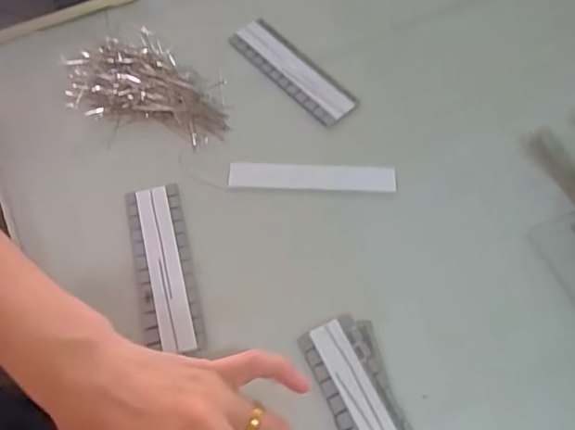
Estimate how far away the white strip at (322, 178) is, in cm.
40.2
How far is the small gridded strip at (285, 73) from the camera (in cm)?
44.8
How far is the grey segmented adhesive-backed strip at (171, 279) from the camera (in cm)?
37.2
